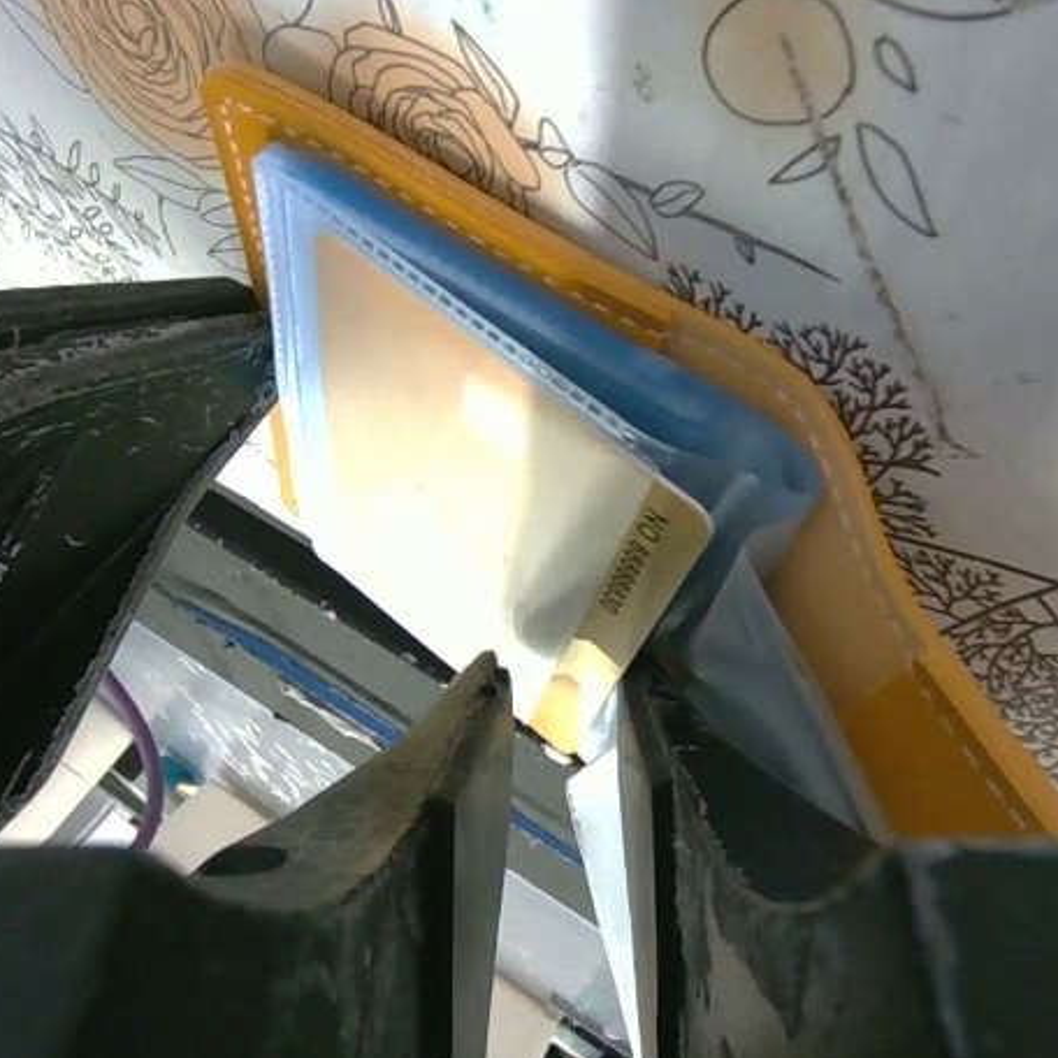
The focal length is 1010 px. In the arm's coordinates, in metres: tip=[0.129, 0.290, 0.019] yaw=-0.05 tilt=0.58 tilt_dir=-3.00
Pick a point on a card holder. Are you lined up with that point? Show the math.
Card holder: pixel (959, 783)
Spot straight below the gripper: (563, 668)
Error right in the image ≈ 0.050 m
Error up in the image ≈ 0.045 m (as if seen from straight overhead; perspective puts the point's pixel below the landing spot)
Image right, in the arm's axes = (cos(yaw), sin(yaw)) = (cos(-0.05), sin(-0.05)) = (0.999, -0.050)
Image up, in the arm's axes = (-sin(yaw), cos(yaw)) = (0.050, 0.999)
Move = error right × image right + error up × image up = 0.050 × (0.999, -0.050) + 0.045 × (0.050, 0.999) = (0.052, 0.042) m
New position = tip + move = (0.129, 0.290) + (0.052, 0.042) = (0.181, 0.332) m
Length of the move = √(0.052² + 0.042²) = 0.067 m
Lined up (within 0.02 m)? 0.067 ≥ 0.02, so no
